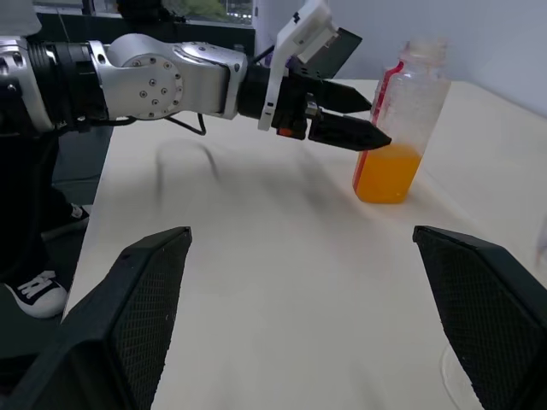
1. Not the length, the width: how wide is the bottle at (408,111)? Round it.
6 cm
2. What is the length of the bottle at (408,111) at its widest or tallest, whichever is longer? Round it.
16 cm
